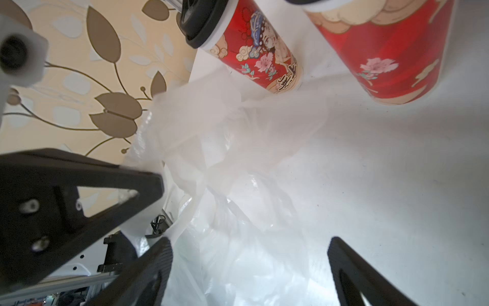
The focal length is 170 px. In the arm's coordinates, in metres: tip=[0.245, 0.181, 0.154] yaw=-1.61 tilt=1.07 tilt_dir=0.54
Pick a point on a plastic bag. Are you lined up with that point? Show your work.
Plastic bag: pixel (230, 213)
Where the gripper would land if it went straight down: (340, 234)
Gap right in the image ≈ -0.192 m
Gap up in the image ≈ 0.023 m
Image right, in the arm's axes = (cos(yaw), sin(yaw)) = (cos(-1.61), sin(-1.61)) = (-0.039, -0.999)
Image up, in the arm's axes = (-sin(yaw), cos(yaw)) = (0.999, -0.039)
Move = gap right · image right + gap up · image up = -0.192 · (-0.039, -0.999) + 0.023 · (0.999, -0.039) = (0.030, 0.191) m
New position = tip + move = (0.245, 0.181) + (0.030, 0.191) = (0.275, 0.372) m
Distance to move = √(0.030² + 0.191²) = 0.193 m
Lined up (within 0.02 m)? 0.193 ≥ 0.02, so no
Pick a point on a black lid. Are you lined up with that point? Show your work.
Black lid: pixel (201, 12)
Where the gripper would land if it went straight down: (340, 234)
Gap right in the image ≈ -0.038 m
Gap up in the image ≈ 0.190 m
Image right, in the arm's axes = (cos(yaw), sin(yaw)) = (cos(-1.61), sin(-1.61)) = (-0.039, -0.999)
Image up, in the arm's axes = (-sin(yaw), cos(yaw)) = (0.999, -0.039)
Move = gap right · image right + gap up · image up = -0.038 · (-0.039, -0.999) + 0.190 · (0.999, -0.039) = (0.191, 0.031) m
New position = tip + move = (0.245, 0.181) + (0.191, 0.031) = (0.436, 0.212) m
Distance to move = √(0.191² + 0.031²) = 0.193 m
Lined up (within 0.02 m)? 0.193 ≥ 0.02, so no
